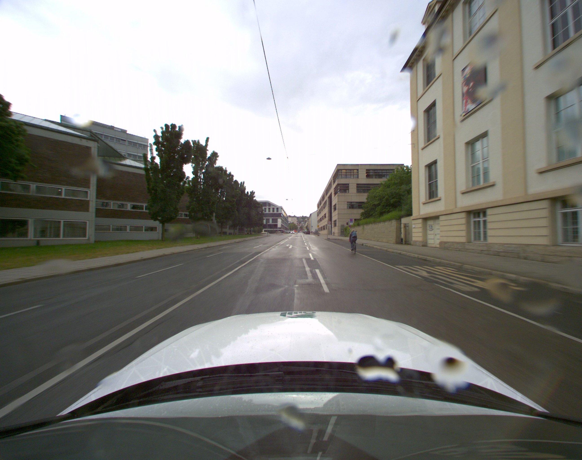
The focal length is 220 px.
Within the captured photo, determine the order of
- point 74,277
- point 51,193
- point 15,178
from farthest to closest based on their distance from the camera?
point 51,193
point 15,178
point 74,277

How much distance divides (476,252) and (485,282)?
8.12 metres

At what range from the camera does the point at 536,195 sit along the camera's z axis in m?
9.62

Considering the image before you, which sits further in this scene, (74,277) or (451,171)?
(451,171)

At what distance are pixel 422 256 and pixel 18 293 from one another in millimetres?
16007

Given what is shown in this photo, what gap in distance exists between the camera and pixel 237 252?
52.9 ft

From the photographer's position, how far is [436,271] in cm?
823

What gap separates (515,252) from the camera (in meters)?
10.6

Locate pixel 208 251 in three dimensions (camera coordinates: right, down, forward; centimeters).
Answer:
(-676, 177, 1690)

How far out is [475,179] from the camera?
13837mm

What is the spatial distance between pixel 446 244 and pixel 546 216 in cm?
645

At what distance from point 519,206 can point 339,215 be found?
43.5m

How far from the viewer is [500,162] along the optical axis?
11.6 m

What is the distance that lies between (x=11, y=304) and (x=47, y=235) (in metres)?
20.2

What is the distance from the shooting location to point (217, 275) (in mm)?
7529

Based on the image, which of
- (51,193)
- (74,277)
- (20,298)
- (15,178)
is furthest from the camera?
(51,193)

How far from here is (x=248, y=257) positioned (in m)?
12.3

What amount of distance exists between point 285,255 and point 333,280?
679cm

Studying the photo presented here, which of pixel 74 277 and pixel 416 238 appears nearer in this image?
pixel 74 277

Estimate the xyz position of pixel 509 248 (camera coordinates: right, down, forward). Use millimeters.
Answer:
(10702, 987, 10870)

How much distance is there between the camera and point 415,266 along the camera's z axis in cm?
937

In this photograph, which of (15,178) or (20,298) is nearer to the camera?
(20,298)

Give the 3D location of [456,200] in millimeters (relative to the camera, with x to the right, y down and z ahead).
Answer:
(10981, -1854, 14778)
